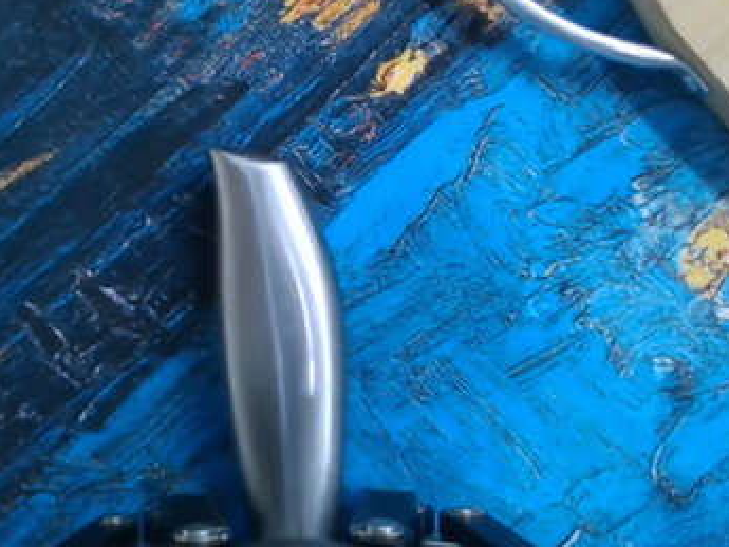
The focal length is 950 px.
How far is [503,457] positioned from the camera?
26.5cm

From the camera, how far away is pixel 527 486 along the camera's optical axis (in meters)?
0.266

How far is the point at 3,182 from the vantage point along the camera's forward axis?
9.83 inches

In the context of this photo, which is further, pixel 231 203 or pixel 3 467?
pixel 3 467

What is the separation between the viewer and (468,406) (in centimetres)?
26.4

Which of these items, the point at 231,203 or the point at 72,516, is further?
the point at 72,516

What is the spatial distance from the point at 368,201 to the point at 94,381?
0.088m

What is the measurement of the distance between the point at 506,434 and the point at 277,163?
0.340 feet

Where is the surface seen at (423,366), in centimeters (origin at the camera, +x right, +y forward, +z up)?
(1.6, 26.2, -2.5)

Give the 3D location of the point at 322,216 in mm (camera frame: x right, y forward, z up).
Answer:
(-11, 258, 16)

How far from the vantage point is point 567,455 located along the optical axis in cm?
26.7

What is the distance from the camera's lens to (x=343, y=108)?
0.258 m

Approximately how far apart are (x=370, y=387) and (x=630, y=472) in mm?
75

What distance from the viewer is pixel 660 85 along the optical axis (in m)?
0.265

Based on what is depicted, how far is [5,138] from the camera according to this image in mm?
249

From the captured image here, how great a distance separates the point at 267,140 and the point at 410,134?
3.9 centimetres

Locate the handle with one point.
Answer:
(275, 347)
